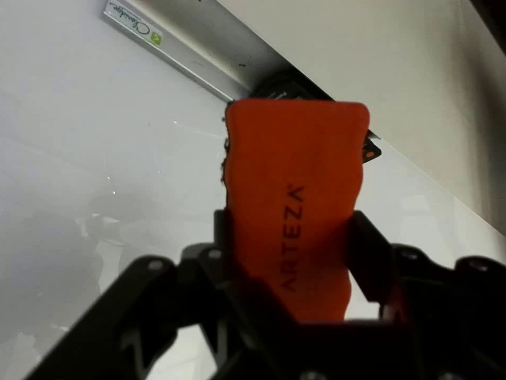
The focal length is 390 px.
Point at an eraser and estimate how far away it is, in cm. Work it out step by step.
Pixel: (294, 206)
Endpoints: (226, 208), (353, 212)
Size in pixels = √((353 − 226)² + (212 − 208)²) = 127 px
Actual size ≈ 5.0 cm
Distance = focal length × actual size ÷ size in pixels = 390 × 5.0 ÷ 127 = 15.4 cm
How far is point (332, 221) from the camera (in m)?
0.153
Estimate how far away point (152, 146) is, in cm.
32.1
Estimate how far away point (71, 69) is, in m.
0.287
